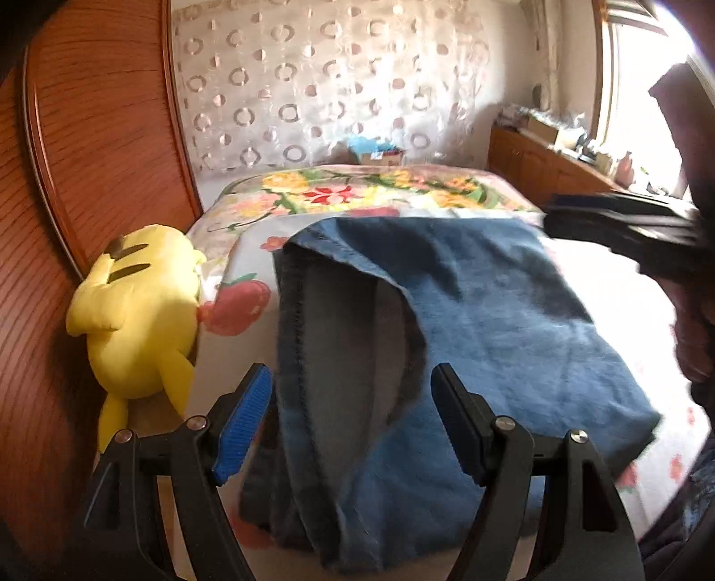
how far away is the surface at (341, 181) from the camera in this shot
116.3 centimeters.

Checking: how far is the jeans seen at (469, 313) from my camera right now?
18.2 centimeters.

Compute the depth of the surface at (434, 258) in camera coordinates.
19.5 centimeters.

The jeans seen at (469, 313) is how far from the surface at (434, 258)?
4.8 centimeters.

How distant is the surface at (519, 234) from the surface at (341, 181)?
107.5 centimeters.

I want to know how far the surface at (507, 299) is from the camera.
19.2 centimeters.

